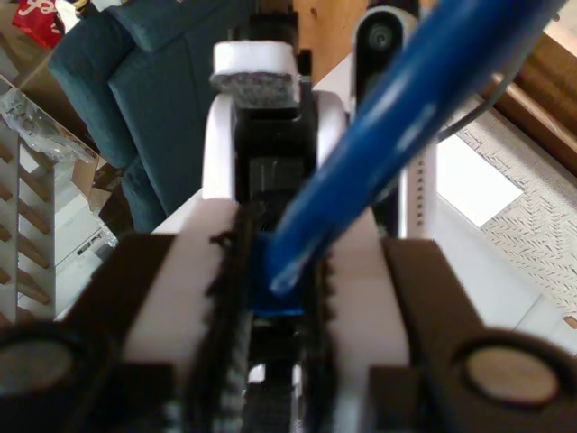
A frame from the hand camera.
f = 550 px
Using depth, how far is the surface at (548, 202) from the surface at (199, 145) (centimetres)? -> 179.9 centimetres
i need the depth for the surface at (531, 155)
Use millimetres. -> 1229 millimetres
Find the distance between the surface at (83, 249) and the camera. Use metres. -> 5.185 metres
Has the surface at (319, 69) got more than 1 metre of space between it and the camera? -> Yes
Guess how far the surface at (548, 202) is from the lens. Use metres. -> 1.251 metres
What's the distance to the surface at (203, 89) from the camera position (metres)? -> 2.320 metres
